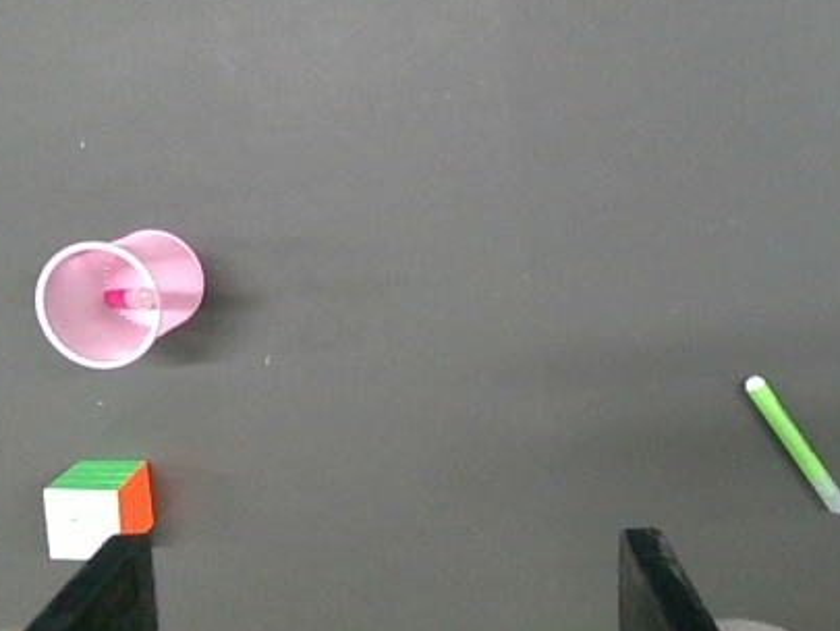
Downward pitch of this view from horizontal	76°
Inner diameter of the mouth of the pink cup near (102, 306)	8.1 cm
